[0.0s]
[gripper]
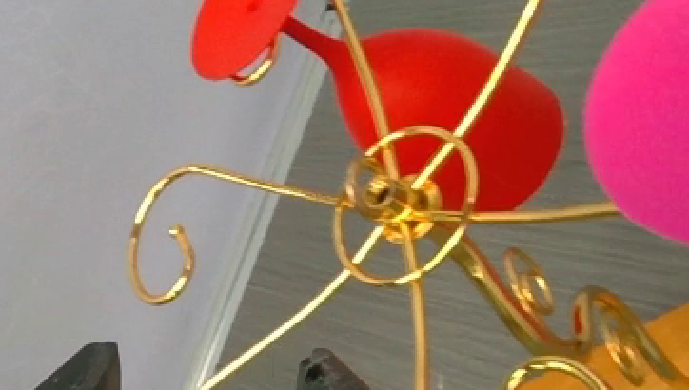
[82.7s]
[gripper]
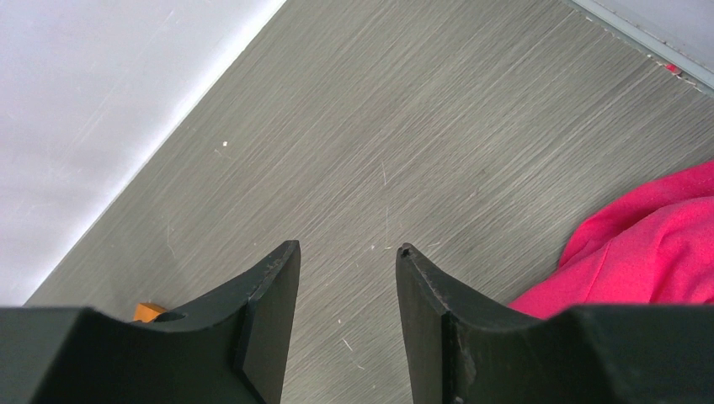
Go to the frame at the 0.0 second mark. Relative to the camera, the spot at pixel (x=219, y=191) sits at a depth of 86.6 cm.
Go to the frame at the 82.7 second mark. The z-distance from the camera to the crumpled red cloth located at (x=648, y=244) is 22.3 cm.
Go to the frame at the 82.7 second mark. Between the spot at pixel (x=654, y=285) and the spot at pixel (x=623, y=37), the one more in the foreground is the spot at pixel (x=654, y=285).
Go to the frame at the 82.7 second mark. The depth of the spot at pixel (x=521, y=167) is 33.3 cm.
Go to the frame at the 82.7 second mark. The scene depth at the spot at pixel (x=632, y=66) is 30.7 cm.
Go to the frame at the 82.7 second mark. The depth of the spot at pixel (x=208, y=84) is 56.9 cm.
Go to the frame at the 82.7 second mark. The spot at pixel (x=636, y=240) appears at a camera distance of 23.1 cm.
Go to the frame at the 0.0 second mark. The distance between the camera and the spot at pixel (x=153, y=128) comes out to 80.1 cm.
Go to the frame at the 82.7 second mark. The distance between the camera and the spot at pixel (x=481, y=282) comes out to 33.1 cm.
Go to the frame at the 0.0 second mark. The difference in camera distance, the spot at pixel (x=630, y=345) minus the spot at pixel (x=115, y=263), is -38.4 cm.
